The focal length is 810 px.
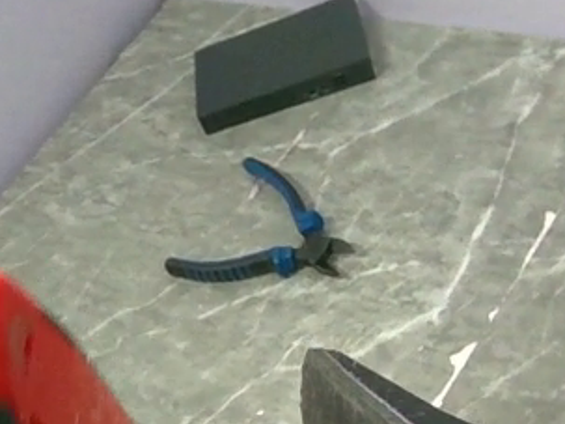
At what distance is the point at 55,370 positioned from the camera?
0.165m

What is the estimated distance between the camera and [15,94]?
0.835 metres

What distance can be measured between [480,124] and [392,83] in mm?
94

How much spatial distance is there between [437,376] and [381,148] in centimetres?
21.2

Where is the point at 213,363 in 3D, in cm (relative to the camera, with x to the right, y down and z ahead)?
(-5.3, 11.3, 60.6)

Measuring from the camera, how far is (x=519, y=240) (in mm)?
598

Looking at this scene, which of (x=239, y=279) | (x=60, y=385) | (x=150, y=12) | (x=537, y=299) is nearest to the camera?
(x=60, y=385)

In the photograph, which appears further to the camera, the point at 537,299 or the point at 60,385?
the point at 537,299

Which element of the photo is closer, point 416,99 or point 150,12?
point 416,99

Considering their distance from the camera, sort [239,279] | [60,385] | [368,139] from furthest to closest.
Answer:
[368,139] > [239,279] > [60,385]

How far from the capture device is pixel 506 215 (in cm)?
61.3

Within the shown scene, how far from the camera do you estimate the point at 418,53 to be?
2.455ft

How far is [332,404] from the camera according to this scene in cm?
13.1

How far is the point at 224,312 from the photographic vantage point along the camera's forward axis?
0.634 m

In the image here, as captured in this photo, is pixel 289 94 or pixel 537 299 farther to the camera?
pixel 289 94

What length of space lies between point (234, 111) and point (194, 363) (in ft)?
0.825

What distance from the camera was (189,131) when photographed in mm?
783

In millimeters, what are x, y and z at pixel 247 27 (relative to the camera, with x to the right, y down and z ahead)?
(-40, -190, 860)

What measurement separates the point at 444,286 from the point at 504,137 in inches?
5.41

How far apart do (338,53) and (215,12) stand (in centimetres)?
20.7

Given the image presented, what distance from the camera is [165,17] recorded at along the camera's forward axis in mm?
923

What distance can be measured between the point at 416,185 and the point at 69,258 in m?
0.307

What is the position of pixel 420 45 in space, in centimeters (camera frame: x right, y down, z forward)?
(11.4, -14.3, 75.4)
